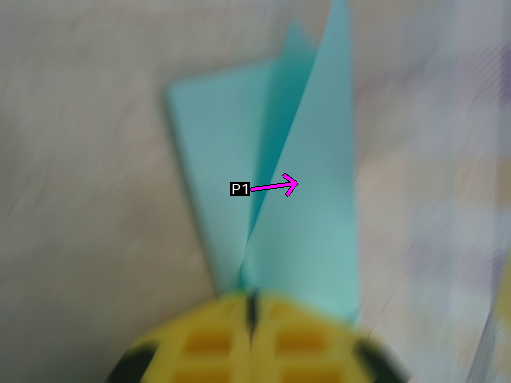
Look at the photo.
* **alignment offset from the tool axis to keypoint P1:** right 1.4 centimeters; up 2.9 centimeters
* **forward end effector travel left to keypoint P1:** 2.8 centimeters
